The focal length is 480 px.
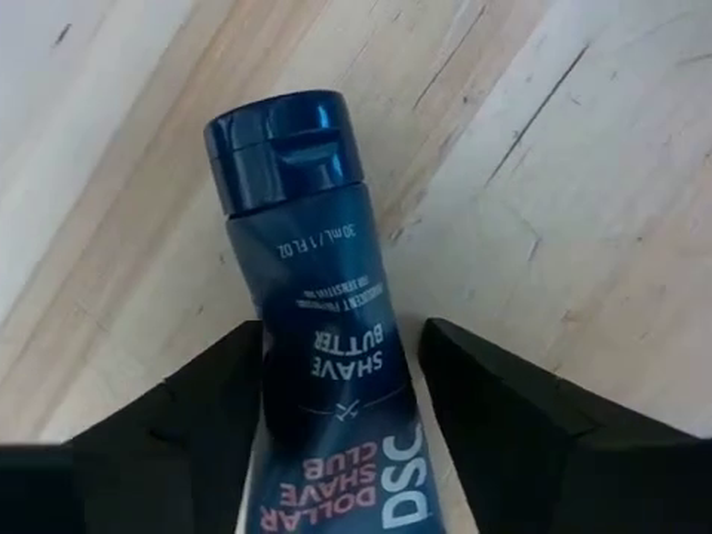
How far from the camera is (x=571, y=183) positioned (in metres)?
0.102

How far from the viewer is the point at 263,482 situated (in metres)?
0.089

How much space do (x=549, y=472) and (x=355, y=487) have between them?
1.33 inches

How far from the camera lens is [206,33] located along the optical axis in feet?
0.345

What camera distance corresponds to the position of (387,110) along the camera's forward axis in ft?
0.340

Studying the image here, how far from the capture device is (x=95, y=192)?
0.106 meters

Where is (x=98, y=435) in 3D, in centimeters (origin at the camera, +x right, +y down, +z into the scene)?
(-3.2, 2.1, 5.7)

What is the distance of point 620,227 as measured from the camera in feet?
0.333

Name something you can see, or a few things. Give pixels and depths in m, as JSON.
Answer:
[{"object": "dark blue tube", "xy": [313, 327], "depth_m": 0.084}]

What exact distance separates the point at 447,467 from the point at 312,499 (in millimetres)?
32

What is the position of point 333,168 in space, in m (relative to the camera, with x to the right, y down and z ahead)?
(-0.004, -0.017, 0.082)

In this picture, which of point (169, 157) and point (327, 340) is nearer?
point (327, 340)

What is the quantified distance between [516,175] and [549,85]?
1.9 cm

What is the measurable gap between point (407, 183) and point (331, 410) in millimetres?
49

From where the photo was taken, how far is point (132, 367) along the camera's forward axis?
10.6 cm

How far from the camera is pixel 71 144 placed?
0.107 meters

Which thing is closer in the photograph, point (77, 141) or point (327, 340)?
point (327, 340)
